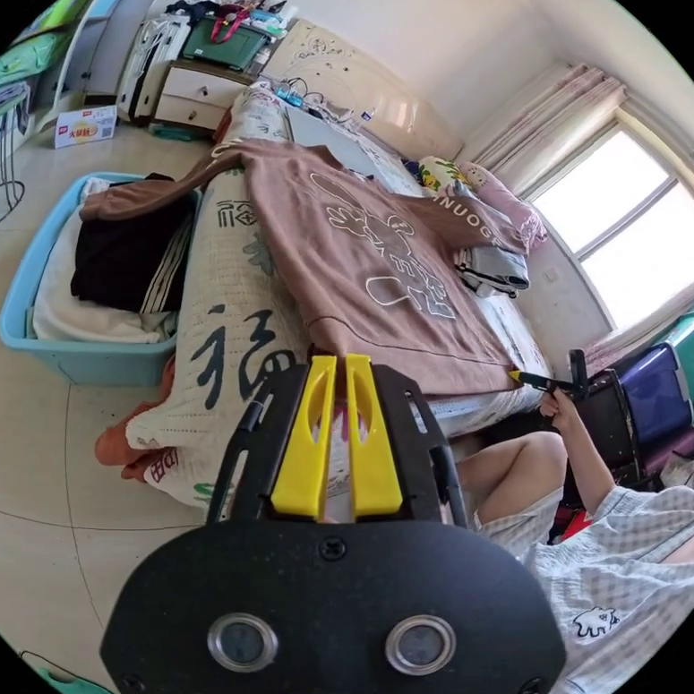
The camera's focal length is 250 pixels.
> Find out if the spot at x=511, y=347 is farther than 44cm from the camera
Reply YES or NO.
YES
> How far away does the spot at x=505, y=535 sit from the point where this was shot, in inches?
14in
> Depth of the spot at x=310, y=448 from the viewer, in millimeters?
76mm
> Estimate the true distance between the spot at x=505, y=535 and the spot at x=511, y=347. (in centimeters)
69cm
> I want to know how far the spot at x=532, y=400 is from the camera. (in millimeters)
961mm
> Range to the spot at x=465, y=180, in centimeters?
152cm
